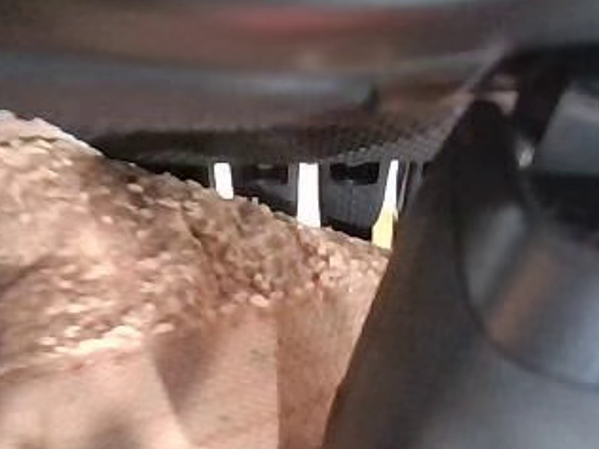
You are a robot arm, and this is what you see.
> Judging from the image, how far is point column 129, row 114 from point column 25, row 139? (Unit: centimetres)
About 5.2 centimetres
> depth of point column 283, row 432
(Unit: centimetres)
About 9.2 centimetres
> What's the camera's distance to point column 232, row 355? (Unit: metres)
About 0.092 metres
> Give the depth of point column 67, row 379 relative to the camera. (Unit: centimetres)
About 9.0 centimetres
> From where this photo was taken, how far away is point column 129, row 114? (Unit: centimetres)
About 6.9 centimetres
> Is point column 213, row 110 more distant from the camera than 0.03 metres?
Yes
